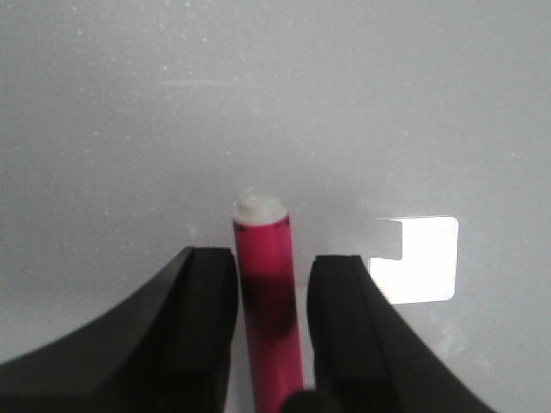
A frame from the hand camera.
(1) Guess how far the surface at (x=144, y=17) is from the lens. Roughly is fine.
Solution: 11 centimetres or so.
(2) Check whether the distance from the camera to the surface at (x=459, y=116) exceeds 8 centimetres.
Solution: yes
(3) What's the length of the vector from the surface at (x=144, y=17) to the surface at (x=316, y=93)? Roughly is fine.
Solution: Just about 5 centimetres.
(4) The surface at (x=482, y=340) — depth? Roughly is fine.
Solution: It's 14 centimetres away.
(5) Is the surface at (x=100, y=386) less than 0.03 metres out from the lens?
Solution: no
